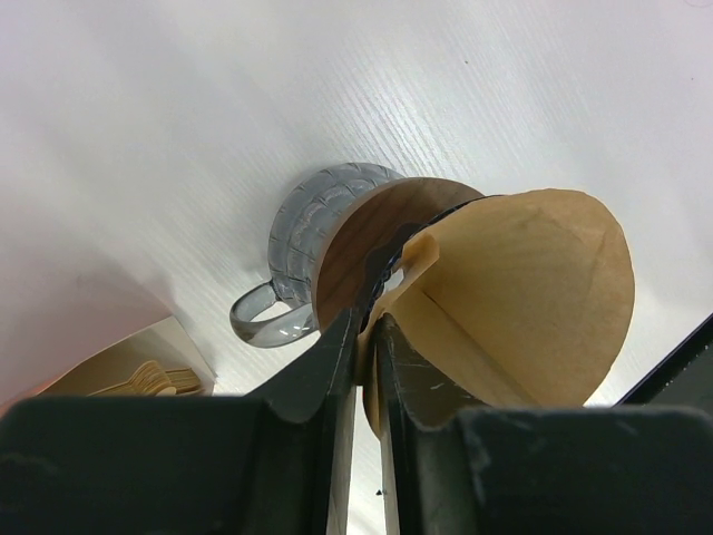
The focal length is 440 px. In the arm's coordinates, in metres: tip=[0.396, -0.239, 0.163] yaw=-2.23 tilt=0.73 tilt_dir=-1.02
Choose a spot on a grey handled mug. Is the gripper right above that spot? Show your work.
Grey handled mug: at (313, 211)
Spot straight below the gripper: (342, 300)
Offset right in the image ≈ 0.003 m
Offset up in the image ≈ 0.032 m
Image right, in the arm's axes = (cos(yaw), sin(yaw)) = (cos(-2.23), sin(-2.23)) = (-0.612, -0.790)
Image up, in the arm's axes = (-sin(yaw), cos(yaw)) = (0.790, -0.612)
Move = offset right × image right + offset up × image up = 0.003 × (-0.612, -0.790) + 0.032 × (0.790, -0.612) = (0.023, -0.022) m
Target = tip + move = (0.396, -0.239) + (0.023, -0.022) = (0.419, -0.261) m
Length of the move = √(0.023² + (-0.022)²) = 0.032 m
Lined up (within 0.02 m)? 0.032 ≥ 0.02, so no
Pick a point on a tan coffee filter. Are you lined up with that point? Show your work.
Tan coffee filter: at (514, 298)
Spot straight below the gripper: (342, 300)
Offset right in the image ≈ 0.060 m
Offset up in the image ≈ 0.004 m
Image right, in the arm's axes = (cos(yaw), sin(yaw)) = (cos(-2.23), sin(-2.23)) = (-0.612, -0.790)
Image up, in the arm's axes = (-sin(yaw), cos(yaw)) = (0.790, -0.612)
Move = offset right × image right + offset up × image up = 0.060 × (-0.612, -0.790) + 0.004 × (0.790, -0.612) = (-0.034, -0.050) m
Target = tip + move = (0.396, -0.239) + (-0.034, -0.050) = (0.362, -0.289) m
Length of the move = √((-0.034)² + (-0.050)²) = 0.060 m
Lined up (within 0.02 m)? 0.060 ≥ 0.02, so no
